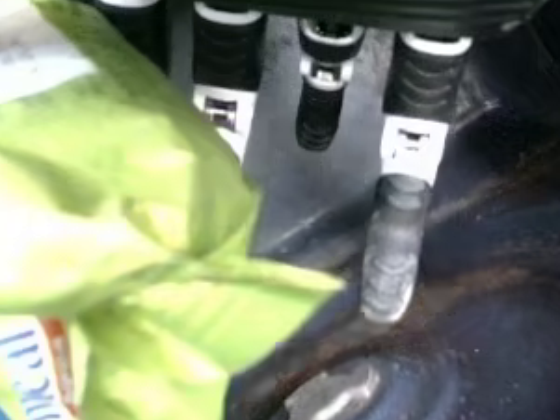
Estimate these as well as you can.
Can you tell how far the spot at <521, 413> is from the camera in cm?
About 16.8 cm

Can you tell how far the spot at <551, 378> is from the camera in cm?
About 17.3 cm

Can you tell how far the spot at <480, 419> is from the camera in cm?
About 17.9 cm

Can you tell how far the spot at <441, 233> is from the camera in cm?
About 33.4 cm

